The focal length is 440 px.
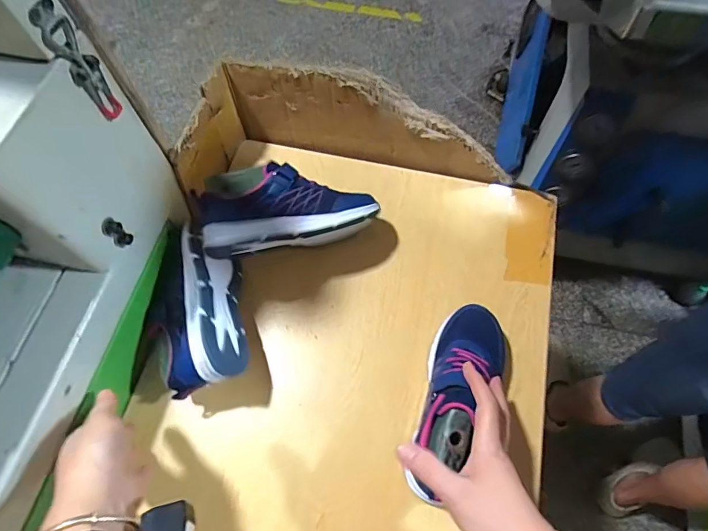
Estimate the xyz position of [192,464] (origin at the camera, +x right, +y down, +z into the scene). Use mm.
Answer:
(-177, 220, 492)

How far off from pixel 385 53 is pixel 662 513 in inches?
71.09

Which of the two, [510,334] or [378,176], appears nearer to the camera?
[510,334]

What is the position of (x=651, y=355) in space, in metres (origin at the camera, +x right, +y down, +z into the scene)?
(0.489, 0.148, 0.713)

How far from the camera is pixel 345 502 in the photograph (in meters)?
0.472

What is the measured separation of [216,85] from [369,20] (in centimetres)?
155.6

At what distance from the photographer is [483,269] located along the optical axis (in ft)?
1.922

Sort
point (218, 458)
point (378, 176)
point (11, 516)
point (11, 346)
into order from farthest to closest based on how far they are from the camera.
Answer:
point (378, 176), point (218, 458), point (11, 346), point (11, 516)

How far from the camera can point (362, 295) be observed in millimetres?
572

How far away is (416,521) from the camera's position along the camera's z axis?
1.530 ft

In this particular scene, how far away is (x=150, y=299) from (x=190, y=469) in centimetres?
19.7

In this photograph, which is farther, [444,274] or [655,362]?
[655,362]

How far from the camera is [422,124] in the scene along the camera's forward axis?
1.929ft

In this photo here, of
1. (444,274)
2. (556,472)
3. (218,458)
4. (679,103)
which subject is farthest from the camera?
(556,472)

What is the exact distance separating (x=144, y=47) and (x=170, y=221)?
5.561 ft

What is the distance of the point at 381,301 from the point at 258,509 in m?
0.271

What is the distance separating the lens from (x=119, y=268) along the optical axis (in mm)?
462

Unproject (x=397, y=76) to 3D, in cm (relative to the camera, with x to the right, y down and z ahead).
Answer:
(17.9, -76.7, 179.1)

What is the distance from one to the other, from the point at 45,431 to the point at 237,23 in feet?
6.250

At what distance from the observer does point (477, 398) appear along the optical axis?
15.95 inches

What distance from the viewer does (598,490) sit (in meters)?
1.131

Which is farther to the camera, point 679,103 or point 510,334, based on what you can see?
point 679,103

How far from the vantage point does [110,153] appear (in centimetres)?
41.6
